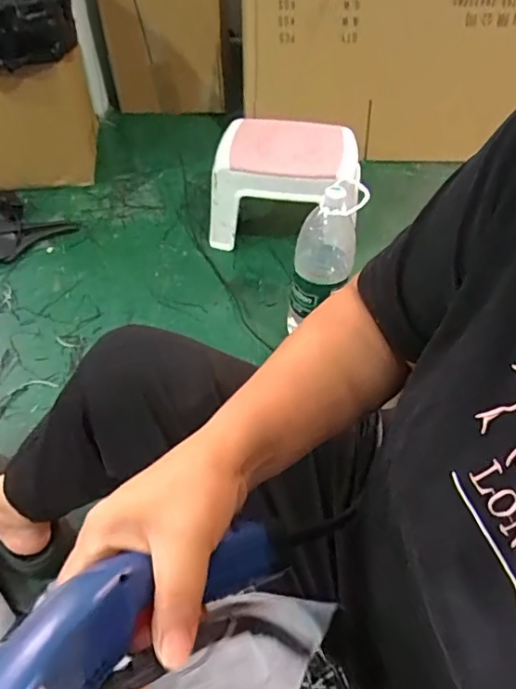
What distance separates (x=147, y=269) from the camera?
45.44 inches

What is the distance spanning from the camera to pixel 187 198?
4.221 ft

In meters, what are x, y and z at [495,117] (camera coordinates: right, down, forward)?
(0.593, -0.568, 1.332)

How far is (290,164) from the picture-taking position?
3.669ft

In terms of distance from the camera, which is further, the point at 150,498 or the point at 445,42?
the point at 445,42

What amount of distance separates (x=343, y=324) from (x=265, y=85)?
110.9 cm

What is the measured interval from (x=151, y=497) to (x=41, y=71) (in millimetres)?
1133

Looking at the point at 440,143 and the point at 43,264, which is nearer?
the point at 43,264

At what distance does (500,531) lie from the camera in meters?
0.24

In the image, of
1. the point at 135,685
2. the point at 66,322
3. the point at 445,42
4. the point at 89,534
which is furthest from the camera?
the point at 445,42

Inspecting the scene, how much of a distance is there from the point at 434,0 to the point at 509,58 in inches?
8.97

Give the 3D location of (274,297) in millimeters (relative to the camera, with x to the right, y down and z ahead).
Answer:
(34, -97, 1107)

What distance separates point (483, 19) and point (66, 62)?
954mm

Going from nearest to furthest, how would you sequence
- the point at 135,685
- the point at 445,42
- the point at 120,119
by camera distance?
the point at 135,685 < the point at 445,42 < the point at 120,119

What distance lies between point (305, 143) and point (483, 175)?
91.2 cm

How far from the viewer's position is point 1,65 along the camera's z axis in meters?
1.07

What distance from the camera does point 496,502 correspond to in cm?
24.7

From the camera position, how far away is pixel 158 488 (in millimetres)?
280

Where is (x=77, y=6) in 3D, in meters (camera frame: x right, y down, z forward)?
(-0.398, -0.743, 1.174)

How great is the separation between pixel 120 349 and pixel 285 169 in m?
0.74

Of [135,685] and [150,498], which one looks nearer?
[135,685]

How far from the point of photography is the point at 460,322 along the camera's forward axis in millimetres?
285

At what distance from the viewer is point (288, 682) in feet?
0.94
